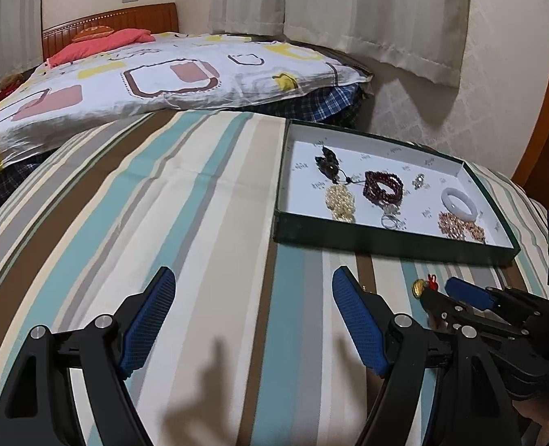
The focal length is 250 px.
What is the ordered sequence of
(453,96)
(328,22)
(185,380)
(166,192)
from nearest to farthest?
(185,380), (166,192), (453,96), (328,22)

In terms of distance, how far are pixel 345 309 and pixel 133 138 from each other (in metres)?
0.394

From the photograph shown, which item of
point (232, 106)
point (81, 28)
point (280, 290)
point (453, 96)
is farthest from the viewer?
point (81, 28)

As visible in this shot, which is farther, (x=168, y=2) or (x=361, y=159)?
(x=168, y=2)

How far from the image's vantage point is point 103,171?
0.891 feet

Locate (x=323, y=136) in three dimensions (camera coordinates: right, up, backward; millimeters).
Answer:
(76, 130, -360)

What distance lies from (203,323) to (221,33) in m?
1.752

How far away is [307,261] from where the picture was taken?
0.703 ft

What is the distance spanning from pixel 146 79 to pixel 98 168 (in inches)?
14.74

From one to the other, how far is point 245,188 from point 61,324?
9.13 inches

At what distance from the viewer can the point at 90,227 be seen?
8.11 inches

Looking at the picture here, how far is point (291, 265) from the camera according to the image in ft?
0.689

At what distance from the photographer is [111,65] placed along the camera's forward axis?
58.9 cm

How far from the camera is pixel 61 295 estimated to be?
5.85 inches

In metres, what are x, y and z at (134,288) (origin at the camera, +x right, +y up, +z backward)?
(-0.110, -0.054, -0.172)

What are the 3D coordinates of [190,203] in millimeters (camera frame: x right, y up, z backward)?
(-86, 19, -247)

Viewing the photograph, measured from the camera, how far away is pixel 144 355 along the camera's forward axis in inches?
2.75

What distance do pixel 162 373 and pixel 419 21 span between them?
3.438 feet

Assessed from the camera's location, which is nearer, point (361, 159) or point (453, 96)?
point (361, 159)

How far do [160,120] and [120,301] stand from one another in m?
0.358

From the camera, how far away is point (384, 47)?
2.384 ft

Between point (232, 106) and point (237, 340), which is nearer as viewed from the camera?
point (237, 340)

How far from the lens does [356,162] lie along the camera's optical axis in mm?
345
